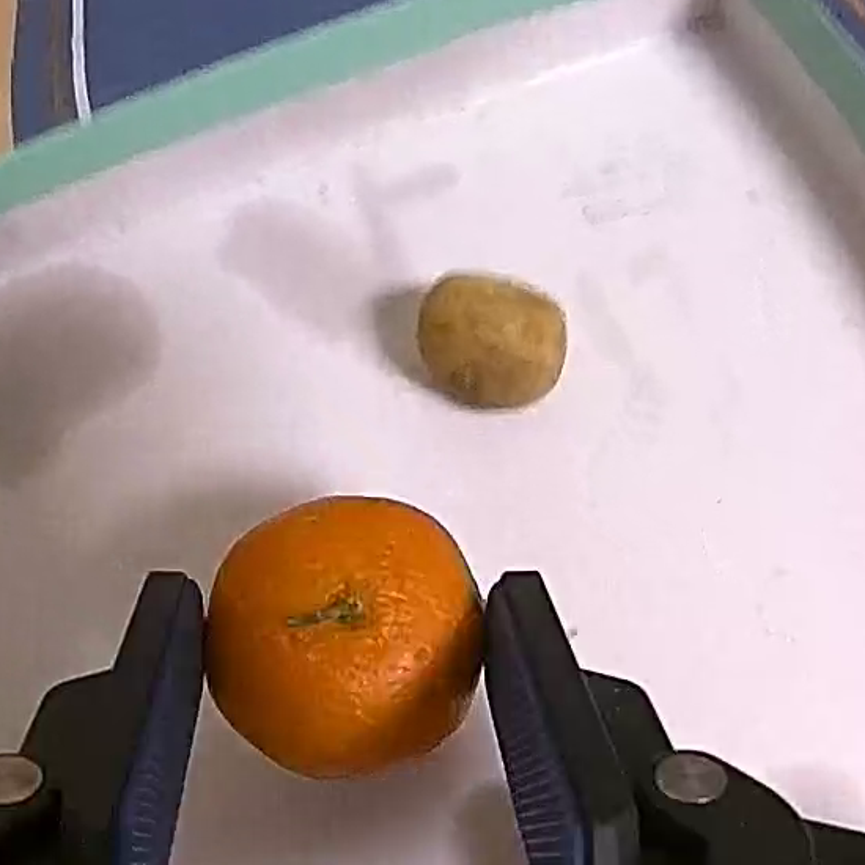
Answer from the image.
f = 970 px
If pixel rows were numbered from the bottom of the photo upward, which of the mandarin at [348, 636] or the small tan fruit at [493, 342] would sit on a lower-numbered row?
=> The mandarin
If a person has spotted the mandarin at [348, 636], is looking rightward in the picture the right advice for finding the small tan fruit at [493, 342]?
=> Yes
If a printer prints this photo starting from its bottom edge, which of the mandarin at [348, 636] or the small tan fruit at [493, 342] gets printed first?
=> The mandarin
